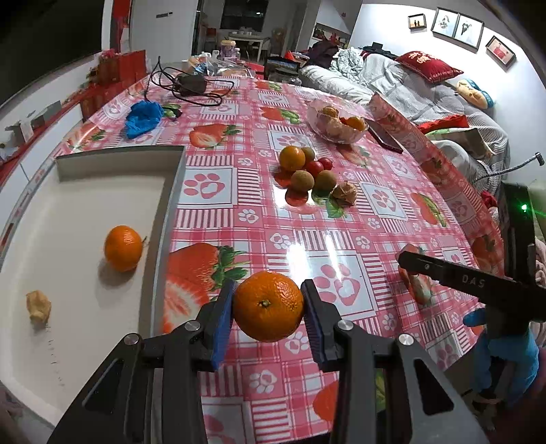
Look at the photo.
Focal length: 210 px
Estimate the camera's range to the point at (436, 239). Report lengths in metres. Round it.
I'd say 0.26 m.
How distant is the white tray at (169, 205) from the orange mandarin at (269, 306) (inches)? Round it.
Roughly 5 in in a straight line.
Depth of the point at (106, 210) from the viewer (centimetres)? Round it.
The camera is 18 cm from the point at (106, 210).
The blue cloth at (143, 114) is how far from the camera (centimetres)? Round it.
Close to 29 cm.
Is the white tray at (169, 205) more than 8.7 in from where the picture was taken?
No.
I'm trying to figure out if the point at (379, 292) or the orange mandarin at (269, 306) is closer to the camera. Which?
The orange mandarin at (269, 306), by the look of it.
